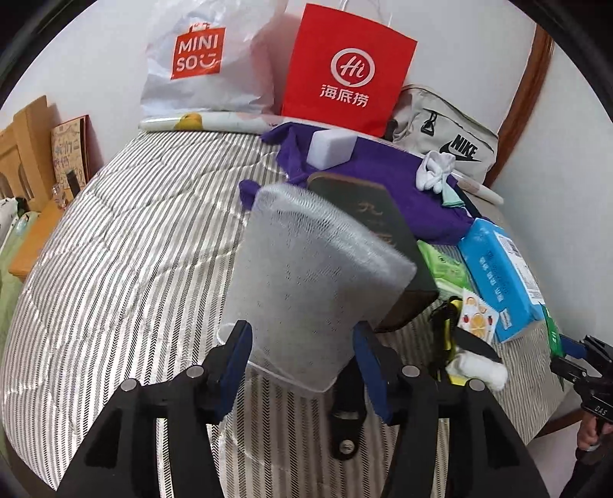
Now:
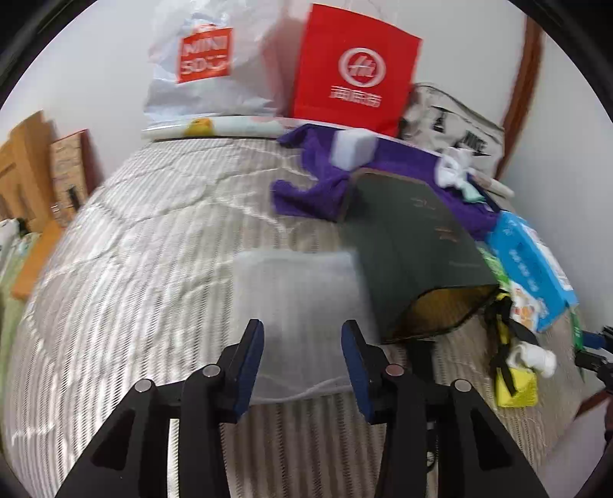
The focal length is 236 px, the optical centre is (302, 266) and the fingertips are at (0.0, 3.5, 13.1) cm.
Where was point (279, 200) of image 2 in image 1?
[246, 197]
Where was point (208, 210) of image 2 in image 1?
[185, 203]
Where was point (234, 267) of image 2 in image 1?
[198, 256]
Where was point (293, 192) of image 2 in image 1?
[258, 190]
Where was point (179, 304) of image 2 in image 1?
[149, 284]
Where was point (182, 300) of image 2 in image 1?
[152, 281]
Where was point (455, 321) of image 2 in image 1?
[397, 322]
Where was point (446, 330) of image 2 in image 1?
[387, 329]
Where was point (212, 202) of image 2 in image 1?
[189, 195]
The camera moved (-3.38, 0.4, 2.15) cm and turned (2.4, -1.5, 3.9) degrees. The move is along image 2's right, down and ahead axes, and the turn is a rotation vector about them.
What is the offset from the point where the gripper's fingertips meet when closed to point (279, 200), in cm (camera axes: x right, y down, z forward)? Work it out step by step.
Same point in image 1: (246, 197)
Lens distortion: too large to triangulate
Depth by eye ≈ 20.7 cm
Right of the camera = (x − centre x) × depth / focal length = (279 − 302) × 20.7 / 236 = -2.0 cm
Down from the camera = (y − centre y) × depth / focal length = (200 − 266) × 20.7 / 236 = -5.8 cm
Offset = (right, down, depth) − fingertips = (-2.0, -5.8, 20.7) − (0.0, 3.5, 13.1) = (-2.0, -9.3, 7.6) cm
Between the fingers? no
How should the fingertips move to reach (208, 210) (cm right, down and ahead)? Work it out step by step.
Same point in image 1: (185, 203)
Lens distortion: too large to triangulate
Depth by eye ≈ 20.4 cm
Right of the camera ≈ -8.8 cm
Down from the camera ≈ -5.2 cm
Offset = (right, down, depth) − fingertips = (-8.8, -5.2, 20.4) − (0.0, 3.5, 13.1) = (-8.8, -8.7, 7.3) cm
Between the fingers? no
